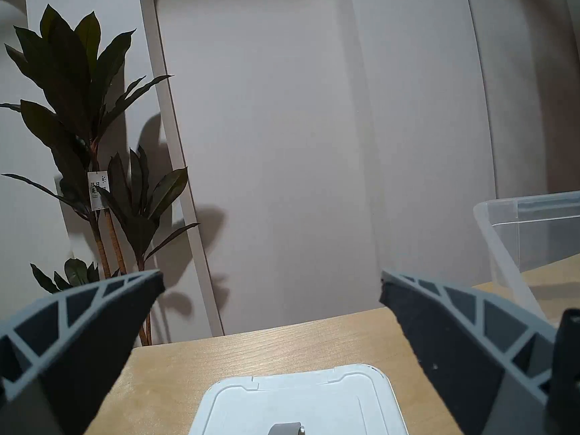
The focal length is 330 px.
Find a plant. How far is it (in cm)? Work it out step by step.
Pixel: (79, 274)
Opposite edges: (35, 279), (98, 271)
Apparent size = √((98 - 35)² + (279 - 271)²) = 64 px
Physical size ≈ 21.0 cm
Distance = focal length × physical size / apparent size = 330 × 21.0 / 64 = 108.3 cm
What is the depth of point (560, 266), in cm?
36.0
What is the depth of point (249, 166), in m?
1.469
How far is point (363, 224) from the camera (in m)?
1.512
